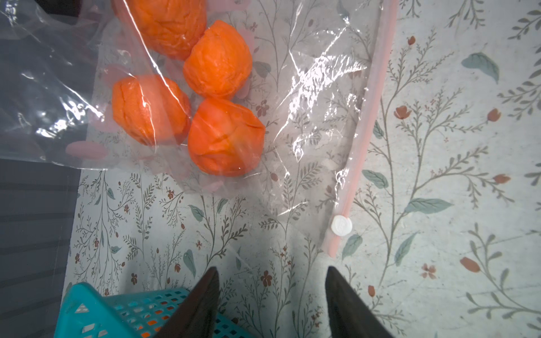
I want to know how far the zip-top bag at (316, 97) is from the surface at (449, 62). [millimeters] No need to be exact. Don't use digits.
One hundred nine millimetres.
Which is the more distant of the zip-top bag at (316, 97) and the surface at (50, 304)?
The surface at (50, 304).
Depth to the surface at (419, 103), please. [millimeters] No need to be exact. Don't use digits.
One hundred sixty-one millimetres.
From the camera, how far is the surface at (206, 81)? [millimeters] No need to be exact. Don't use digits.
One hundred eighty millimetres.
